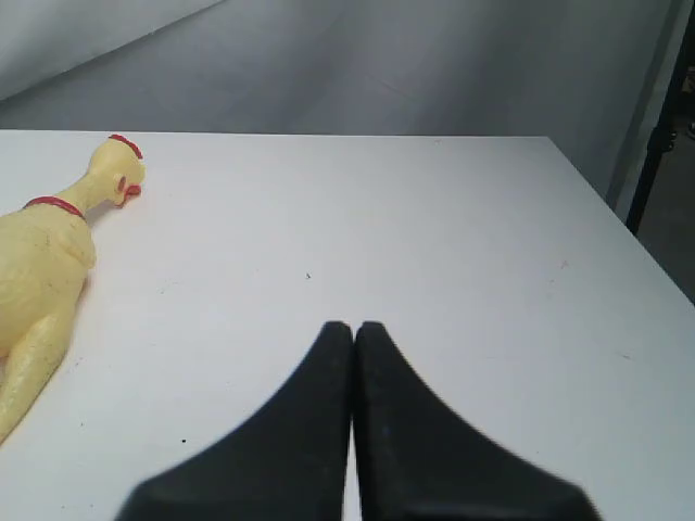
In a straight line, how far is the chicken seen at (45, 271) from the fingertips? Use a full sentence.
Measured at the fingertips, my distance to the chicken seen at (45, 271) is 30.6 centimetres.
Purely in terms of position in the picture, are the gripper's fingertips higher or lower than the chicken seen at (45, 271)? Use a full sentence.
In the picture, the gripper's fingertips appear lower than the chicken seen at (45, 271).
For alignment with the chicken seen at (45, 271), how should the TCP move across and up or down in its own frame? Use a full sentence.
The sideways and vertical offset from the gripper's axis to the chicken seen at (45, 271) is 19.5 centimetres left and 7.0 centimetres down.
